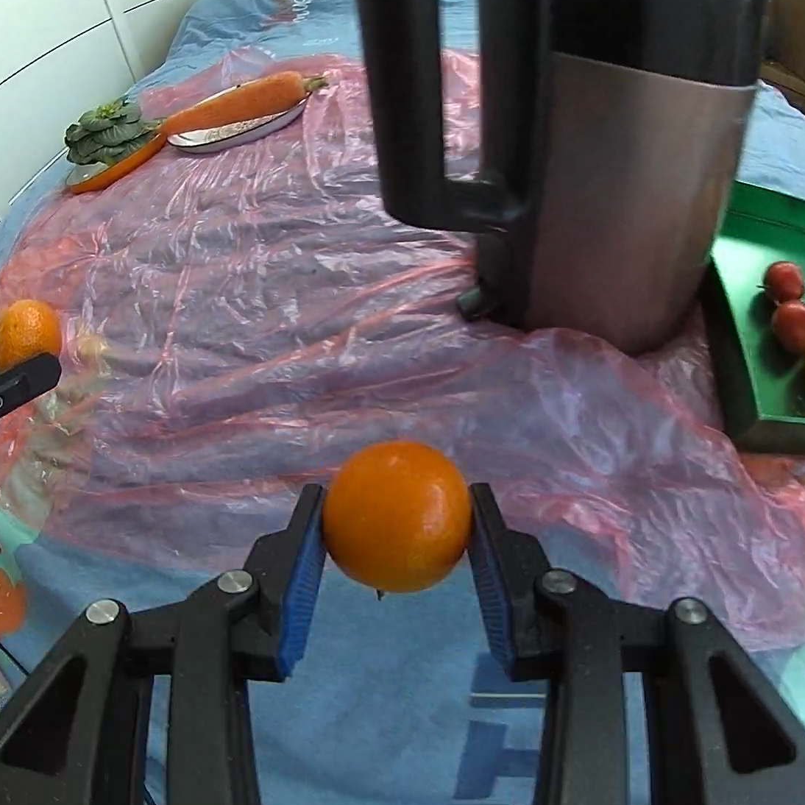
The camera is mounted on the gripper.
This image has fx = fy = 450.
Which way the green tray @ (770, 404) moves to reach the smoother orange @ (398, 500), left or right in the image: left.
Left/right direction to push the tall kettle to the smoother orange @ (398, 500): left.
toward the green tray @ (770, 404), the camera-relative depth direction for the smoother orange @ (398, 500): farther
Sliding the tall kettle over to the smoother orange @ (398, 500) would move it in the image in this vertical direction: down.
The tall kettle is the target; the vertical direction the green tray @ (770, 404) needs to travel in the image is up.
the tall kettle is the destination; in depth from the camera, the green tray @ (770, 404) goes closer
